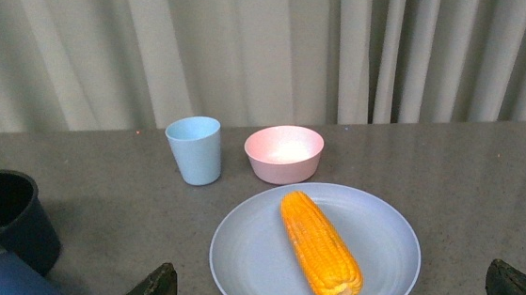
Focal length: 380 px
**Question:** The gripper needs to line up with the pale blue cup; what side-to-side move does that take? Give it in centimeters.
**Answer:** For the pale blue cup: 13.9 cm left.

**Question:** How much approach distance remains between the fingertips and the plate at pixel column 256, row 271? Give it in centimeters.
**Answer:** 22.6 cm ahead.

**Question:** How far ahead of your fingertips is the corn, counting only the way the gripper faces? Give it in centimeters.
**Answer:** 18.7 cm ahead.

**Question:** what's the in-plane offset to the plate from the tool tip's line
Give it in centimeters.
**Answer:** Roughly 5.5 cm left and 20.9 cm down.

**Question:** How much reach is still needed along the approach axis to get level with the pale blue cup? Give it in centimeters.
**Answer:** Estimated 39.3 cm.

